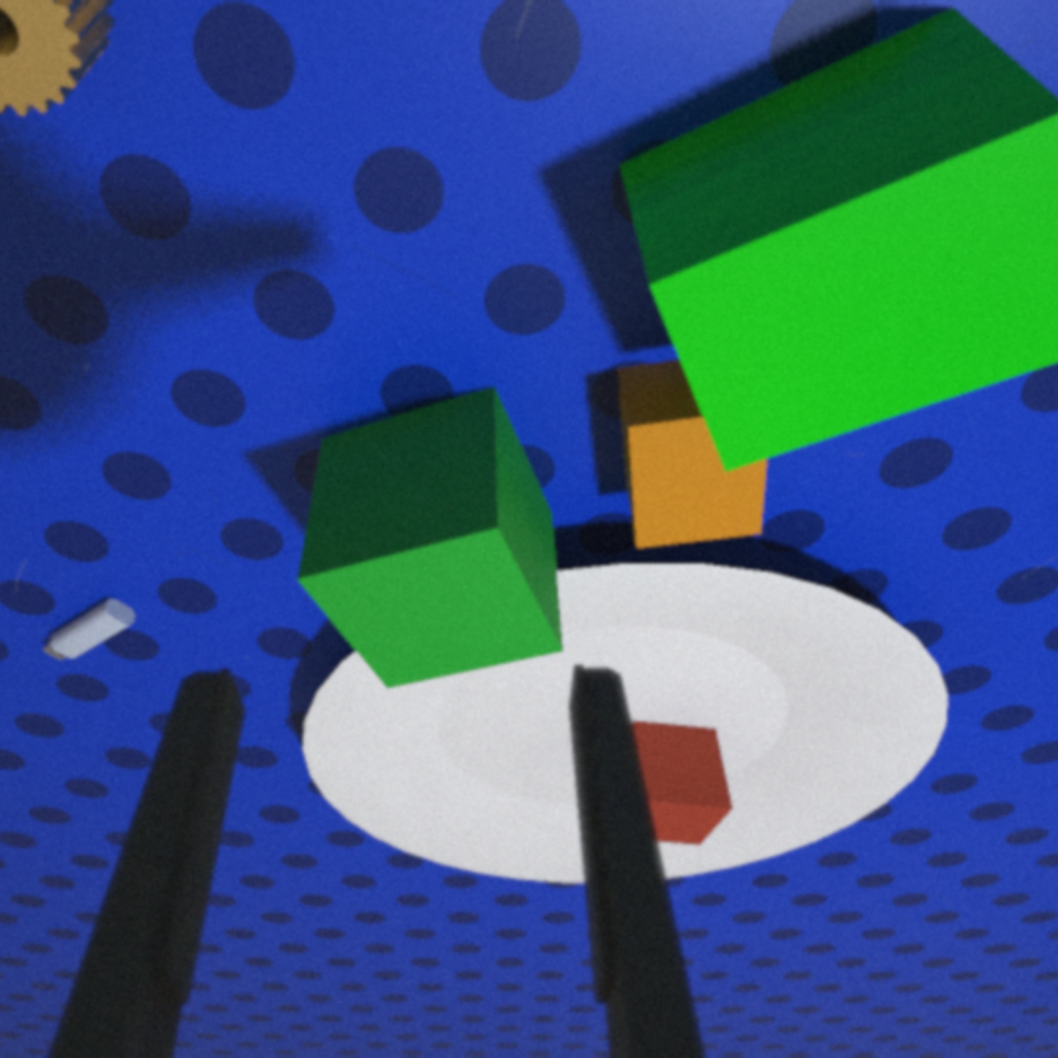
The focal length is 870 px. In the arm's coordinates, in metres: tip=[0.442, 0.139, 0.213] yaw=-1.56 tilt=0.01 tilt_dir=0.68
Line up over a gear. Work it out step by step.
Gear: pixel (2, 57)
Spot straight below the gripper: (434, 220)
Offset right in the picture ≈ -0.073 m
Offset up in the picture ≈ 0.043 m
Picture right, in the arm's axes = (cos(yaw), sin(yaw)) = (cos(-1.56), sin(-1.56)) = (0.011, -1.000)
Picture up, in the arm's axes = (-sin(yaw), cos(yaw)) = (1.000, 0.011)
Move = offset right * picture right + offset up * picture up = -0.073 * (0.011, -1.000) + 0.043 * (1.000, 0.011) = (0.042, 0.073) m
New position = tip + move = (0.442, 0.139) + (0.042, 0.073) = (0.484, 0.212) m
Distance to move = sqrt(0.042^2 + 0.073^2) = 0.084 m
Lined up before moving (within 0.02 m)? 0.084 >= 0.02, so no
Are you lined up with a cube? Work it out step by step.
Cube: pixel (433, 543)
Spot straight below the gripper: (434, 220)
Offset right in the picture ≈ -0.002 m
Offset up in the picture ≈ -0.051 m
Picture right, in the arm's axes = (cos(yaw), sin(yaw)) = (cos(-1.56), sin(-1.56)) = (0.011, -1.000)
Picture up, in the arm's axes = (-sin(yaw), cos(yaw)) = (1.000, 0.011)
Move = offset right * picture right + offset up * picture up = -0.002 * (0.011, -1.000) + (-0.051) * (1.000, 0.011) = (-0.051, 0.001) m
New position = tip + move = (0.442, 0.139) + (-0.051, 0.001) = (0.391, 0.140) m
Distance to move = sqrt((-0.051)^2 + 0.001^2) = 0.051 m
Lined up (within 0.02 m)? 0.051 >= 0.02, so no
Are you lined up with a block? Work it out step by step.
Block: pixel (863, 240)
Spot straight below the gripper: (434, 220)
Offset right in the picture ≈ 0.073 m
Offset up in the picture ≈ 0.019 m, after correcting for the viewing angle (in raw pixels, the point is below the landing spot)
Picture right, in the arm's axes = (cos(yaw), sin(yaw)) = (cos(-1.56), sin(-1.56)) = (0.011, -1.000)
Picture up, in the arm's axes = (-sin(yaw), cos(yaw)) = (1.000, 0.011)
Move = offset right * picture right + offset up * picture up = 0.073 * (0.011, -1.000) + 0.019 * (1.000, 0.011) = (0.020, -0.073) m
New position = tip + move = (0.442, 0.139) + (0.020, -0.073) = (0.462, 0.066) m
Distance to move = sqrt(0.020^2 + (-0.073)^2) = 0.076 m
Lined up (within 0.02 m)? 0.076 >= 0.02, so no
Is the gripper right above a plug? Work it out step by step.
Plug: pixel (91, 629)
Spot straight below the gripper: (434, 220)
Offset right in the picture ≈ -0.125 m
Offset up in the picture ≈ -0.142 m
Picture right, in the arm's axes = (cos(yaw), sin(yaw)) = (cos(-1.56), sin(-1.56)) = (0.011, -1.000)
Picture up, in the arm's axes = (-sin(yaw), cos(yaw)) = (1.000, 0.011)
Move = offset right * picture right + offset up * picture up = -0.125 * (0.011, -1.000) + (-0.142) * (1.000, 0.011) = (-0.143, 0.123) m
New position = tip + move = (0.442, 0.139) + (-0.143, 0.123) = (0.299, 0.262) m
Distance to move = sqrt((-0.143)^2 + 0.123^2) = 0.189 m
Lined up (within 0.02 m)? 0.189 >= 0.02, so no
